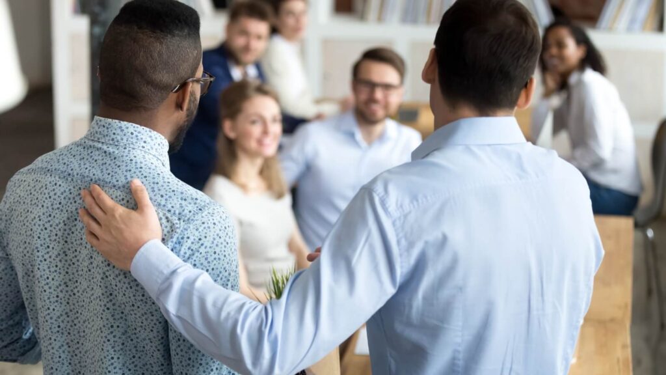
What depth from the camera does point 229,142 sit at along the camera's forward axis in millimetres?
3039

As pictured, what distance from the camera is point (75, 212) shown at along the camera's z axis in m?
1.29

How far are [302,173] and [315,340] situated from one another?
234cm

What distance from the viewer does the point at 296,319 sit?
120 centimetres

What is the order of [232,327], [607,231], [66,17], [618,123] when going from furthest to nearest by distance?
[66,17]
[618,123]
[607,231]
[232,327]

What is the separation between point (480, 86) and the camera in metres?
1.28

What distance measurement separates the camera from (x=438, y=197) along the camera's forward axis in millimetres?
1209

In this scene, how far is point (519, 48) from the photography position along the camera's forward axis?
4.12 ft

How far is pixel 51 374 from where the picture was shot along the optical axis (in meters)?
1.38

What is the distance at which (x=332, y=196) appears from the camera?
3492 millimetres

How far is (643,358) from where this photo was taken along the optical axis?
3717 mm

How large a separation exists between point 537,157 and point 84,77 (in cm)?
514

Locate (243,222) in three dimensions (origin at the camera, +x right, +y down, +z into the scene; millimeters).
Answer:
(-303, 118, 2922)

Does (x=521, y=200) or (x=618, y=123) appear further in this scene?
(x=618, y=123)

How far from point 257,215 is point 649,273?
252 centimetres

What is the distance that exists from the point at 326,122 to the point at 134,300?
2368mm

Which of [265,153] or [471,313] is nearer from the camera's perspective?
[471,313]

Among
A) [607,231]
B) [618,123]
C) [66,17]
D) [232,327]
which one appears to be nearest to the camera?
[232,327]

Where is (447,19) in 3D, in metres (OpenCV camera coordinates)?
(0.17, -0.25, 1.29)

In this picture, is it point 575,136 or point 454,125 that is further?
point 575,136

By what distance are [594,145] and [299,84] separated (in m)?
1.69

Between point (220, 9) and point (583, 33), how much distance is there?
2.72 metres

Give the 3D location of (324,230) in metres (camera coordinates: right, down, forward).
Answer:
(-0.03, 0.18, 3.56)
